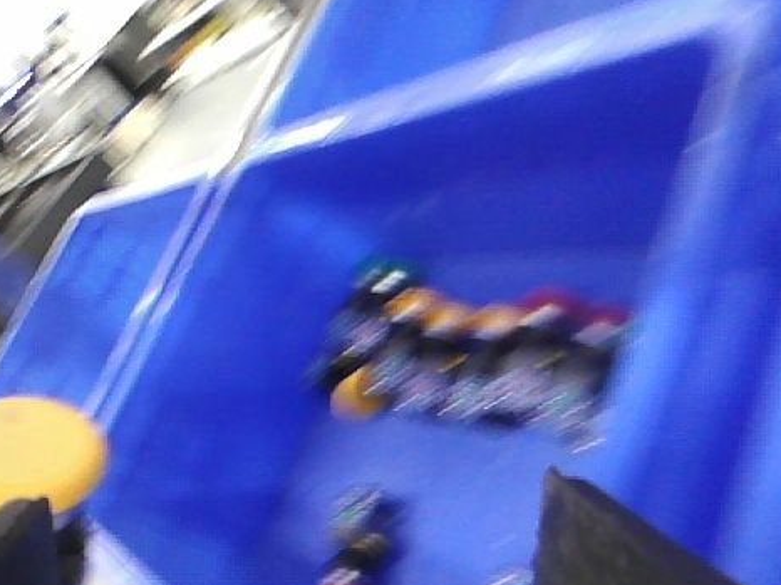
Input: Does the yellow button seen at (22, 446) appear on the left or right relative to the tool tip?
Output: left
Input: what's the forward distance to the yellow button seen at (22, 446) from the fingertips along the approach axis
[inches] Leave out the unit.
Output: 3.1
